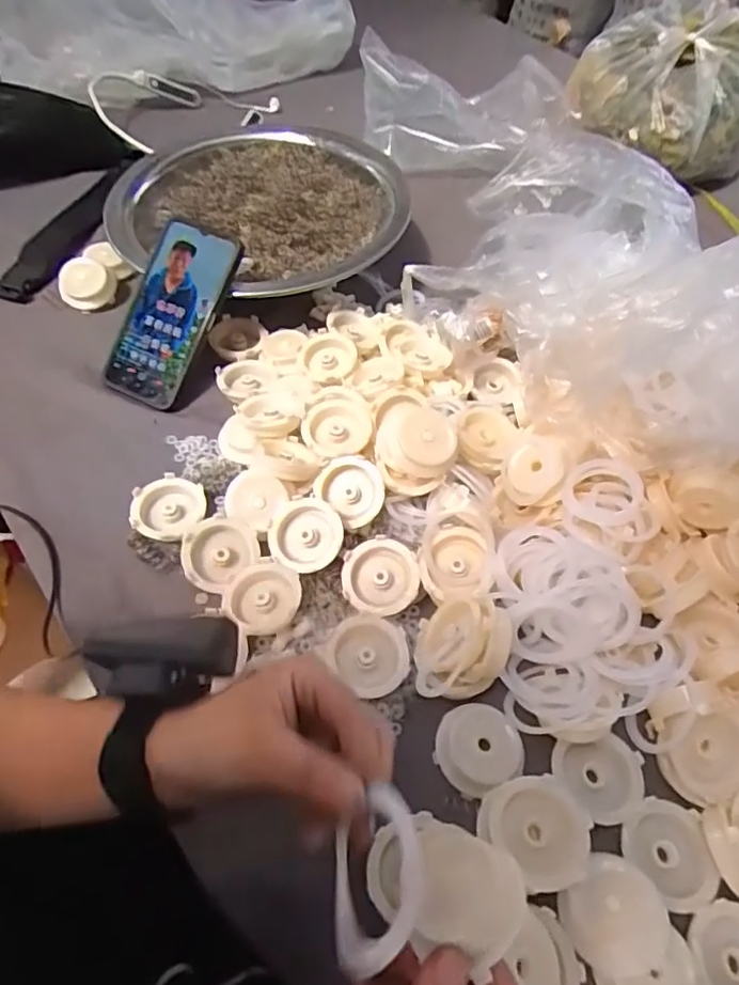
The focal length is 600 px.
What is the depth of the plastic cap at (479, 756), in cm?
36.6
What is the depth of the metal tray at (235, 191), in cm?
62.4
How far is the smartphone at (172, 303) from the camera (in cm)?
52.2
